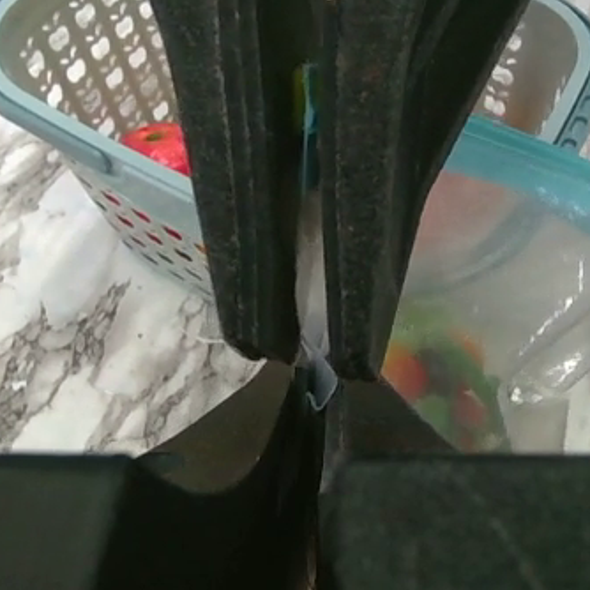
Input: find the forward offset of the red fruit at pixel x=158, y=142 from the fingertips along the gripper's pointing direction
Output: 238 millimetres
Input: Is the teal basket at pixel x=66, y=59 on the left or right of the gripper as seen in the photo?
Output: Left
Input: How much approach distance remains between the fingertips and the teal basket at pixel x=66, y=59?
Output: 252 millimetres
Input: For the next grasp on the red fruit at pixel x=158, y=142, shift left or shift right?
Output: Left
